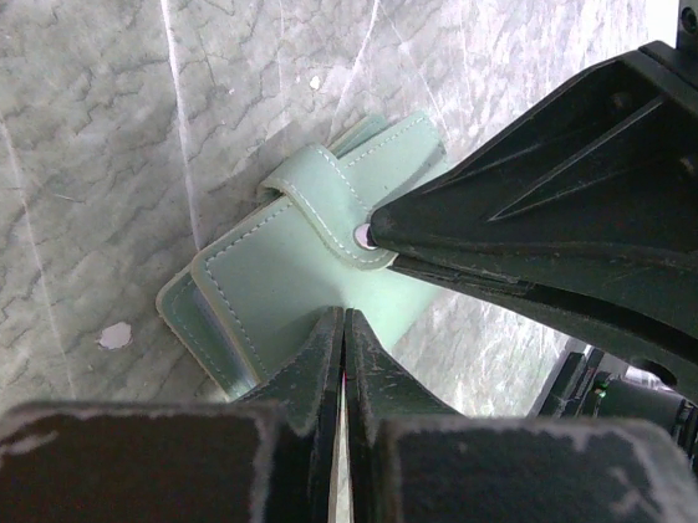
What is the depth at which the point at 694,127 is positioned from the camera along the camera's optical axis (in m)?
0.10

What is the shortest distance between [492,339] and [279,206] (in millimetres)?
177

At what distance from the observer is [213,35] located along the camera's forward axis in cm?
13.2

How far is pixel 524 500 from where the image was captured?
0.098 ft

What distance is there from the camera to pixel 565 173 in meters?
0.12

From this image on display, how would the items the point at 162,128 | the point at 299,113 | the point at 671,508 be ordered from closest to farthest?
the point at 671,508 < the point at 162,128 < the point at 299,113

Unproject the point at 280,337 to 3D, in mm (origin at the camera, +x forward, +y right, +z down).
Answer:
(136, -19, 21)

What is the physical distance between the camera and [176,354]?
0.442 ft

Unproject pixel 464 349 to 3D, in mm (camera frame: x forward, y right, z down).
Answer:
(249, 59, 45)

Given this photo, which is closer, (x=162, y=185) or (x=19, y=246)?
(x=19, y=246)

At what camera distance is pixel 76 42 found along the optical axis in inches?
4.27

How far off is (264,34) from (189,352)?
9.5 centimetres

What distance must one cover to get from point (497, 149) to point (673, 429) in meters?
0.31

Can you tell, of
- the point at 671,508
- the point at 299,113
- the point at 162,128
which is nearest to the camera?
the point at 671,508

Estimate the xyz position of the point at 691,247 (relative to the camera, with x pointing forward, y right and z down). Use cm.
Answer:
(9.7, 6.9, -0.3)

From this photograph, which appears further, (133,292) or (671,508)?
(133,292)

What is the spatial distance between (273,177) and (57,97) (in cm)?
5.6

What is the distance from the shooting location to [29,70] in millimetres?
103

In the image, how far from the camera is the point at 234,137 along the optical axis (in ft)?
0.46

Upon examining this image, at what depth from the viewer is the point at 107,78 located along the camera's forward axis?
0.374 ft

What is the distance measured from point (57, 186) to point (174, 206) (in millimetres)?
28

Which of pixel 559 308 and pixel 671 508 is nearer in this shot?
pixel 671 508

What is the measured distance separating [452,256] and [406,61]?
0.331 feet
